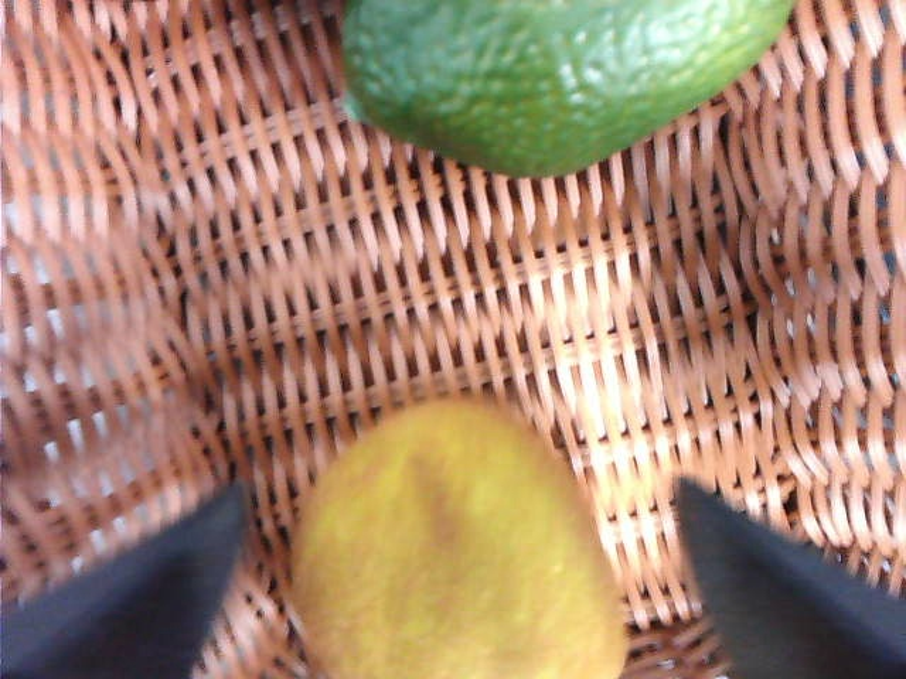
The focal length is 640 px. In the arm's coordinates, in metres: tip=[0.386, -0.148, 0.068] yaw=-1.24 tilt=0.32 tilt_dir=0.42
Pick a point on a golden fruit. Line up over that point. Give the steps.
Golden fruit: pixel (453, 552)
Where the gripper would land: (468, 494)
Offset right in the picture ≈ -0.003 m
Offset up in the picture ≈ -0.004 m
Picture right, in the arm's axes = (cos(yaw), sin(yaw)) = (cos(-1.24), sin(-1.24)) = (0.325, -0.946)
Picture up, in the arm's axes = (-sin(yaw), cos(yaw)) = (0.946, 0.325)
Move = offset right · picture right + offset up · picture up = -0.003 · (0.325, -0.946) + (-0.004) · (0.946, 0.325) = (-0.005, 0.002) m
Goal = tip + move = (0.386, -0.148) + (-0.005, 0.002) = (0.381, -0.146) m
Length of the move = √((-0.005)² + 0.002²) = 0.005 m
Lined up before moving (within 0.02 m)? 0.005 < 0.02, so yes
